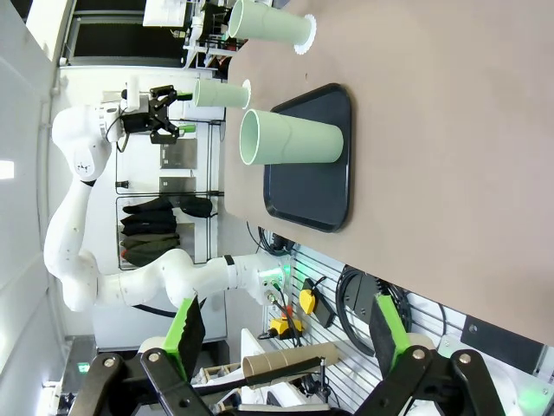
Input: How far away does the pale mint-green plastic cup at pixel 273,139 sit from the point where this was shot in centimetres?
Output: 44.8
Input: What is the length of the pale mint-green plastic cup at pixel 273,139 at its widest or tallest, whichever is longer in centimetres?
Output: 17.1
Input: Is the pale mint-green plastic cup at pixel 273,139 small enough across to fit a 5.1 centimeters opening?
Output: no
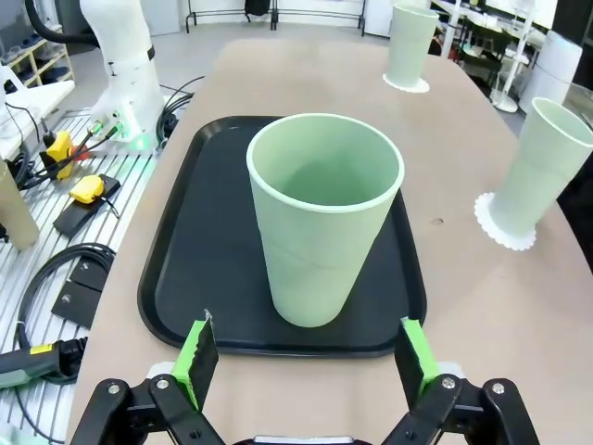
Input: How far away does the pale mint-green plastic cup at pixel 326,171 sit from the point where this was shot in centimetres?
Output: 23.4
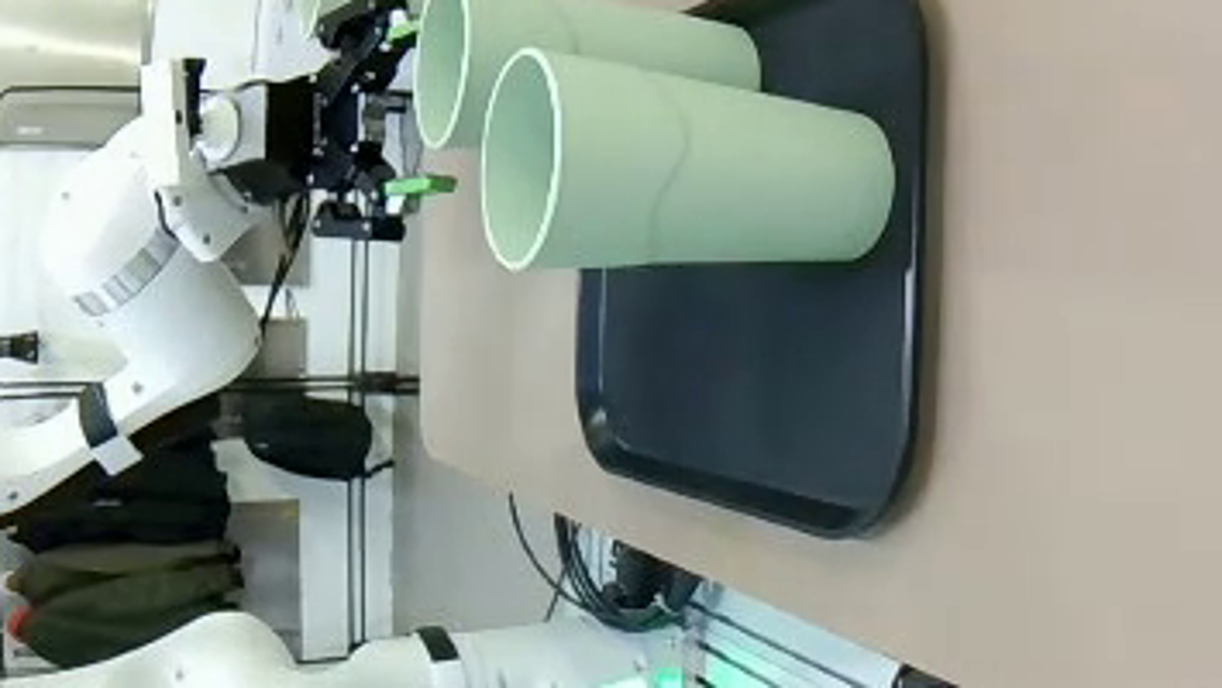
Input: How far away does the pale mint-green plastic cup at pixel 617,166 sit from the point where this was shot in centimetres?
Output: 44.8
